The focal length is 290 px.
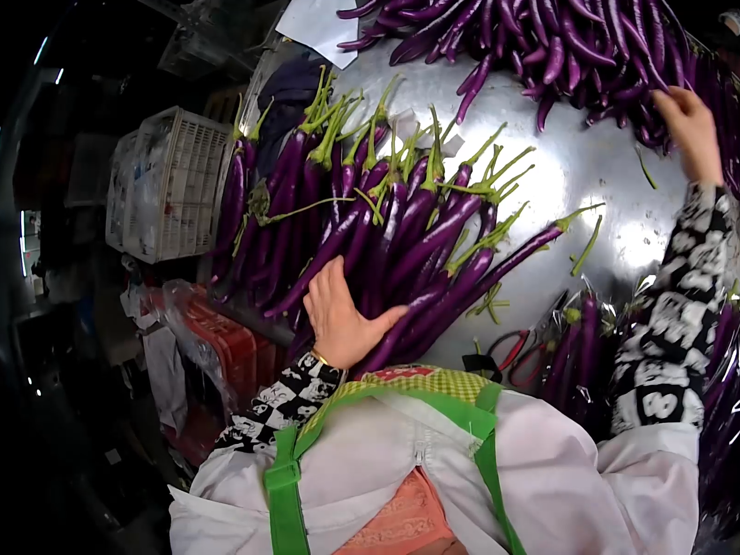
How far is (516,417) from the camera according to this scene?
0.20 metres

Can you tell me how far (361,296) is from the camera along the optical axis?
40.2 centimetres

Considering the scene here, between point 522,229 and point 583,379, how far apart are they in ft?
0.87

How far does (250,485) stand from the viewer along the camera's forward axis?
15.7 cm

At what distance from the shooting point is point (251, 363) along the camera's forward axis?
26.53 inches

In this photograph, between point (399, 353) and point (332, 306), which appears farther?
point (399, 353)

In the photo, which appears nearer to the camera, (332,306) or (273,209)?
(332,306)

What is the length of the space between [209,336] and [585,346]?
0.74 m

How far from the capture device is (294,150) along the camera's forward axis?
42.2 centimetres

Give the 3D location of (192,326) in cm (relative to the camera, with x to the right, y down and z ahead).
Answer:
(-44.0, 11.7, 59.3)

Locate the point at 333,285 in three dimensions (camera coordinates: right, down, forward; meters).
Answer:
(-0.050, 0.011, 0.387)

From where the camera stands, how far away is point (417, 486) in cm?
16.3

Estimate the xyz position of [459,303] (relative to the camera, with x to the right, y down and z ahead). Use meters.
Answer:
(0.135, 0.039, 0.417)

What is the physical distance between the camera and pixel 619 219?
348 mm

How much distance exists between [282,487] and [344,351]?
21.9 cm

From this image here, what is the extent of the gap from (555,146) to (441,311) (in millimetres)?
347

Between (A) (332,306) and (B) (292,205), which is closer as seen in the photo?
(A) (332,306)

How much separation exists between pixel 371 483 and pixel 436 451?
5.5cm

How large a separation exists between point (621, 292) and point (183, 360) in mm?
1267

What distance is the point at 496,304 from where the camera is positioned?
1.424ft

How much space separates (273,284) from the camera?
51.0cm
